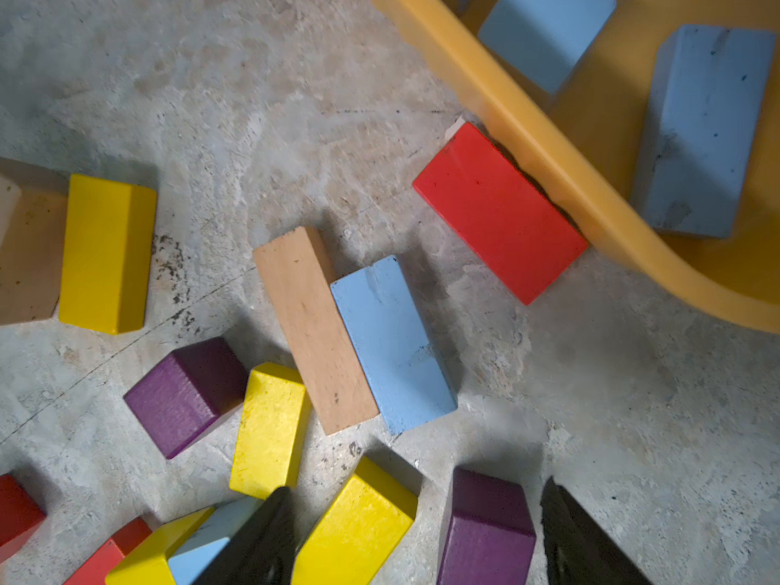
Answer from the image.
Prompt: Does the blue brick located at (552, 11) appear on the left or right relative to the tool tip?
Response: right

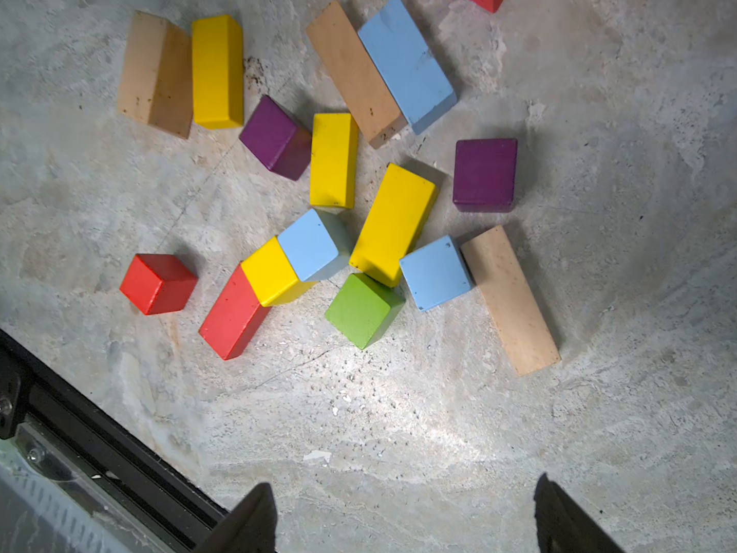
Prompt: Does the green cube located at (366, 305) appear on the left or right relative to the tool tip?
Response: left

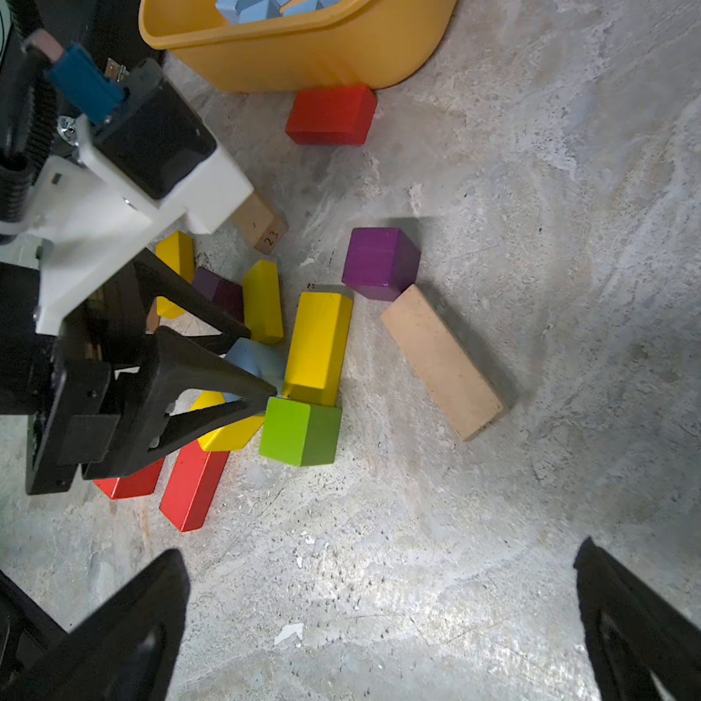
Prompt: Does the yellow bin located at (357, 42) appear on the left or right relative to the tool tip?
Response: left

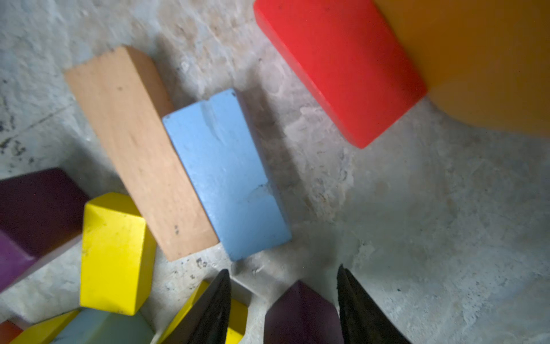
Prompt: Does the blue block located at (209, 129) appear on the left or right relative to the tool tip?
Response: left

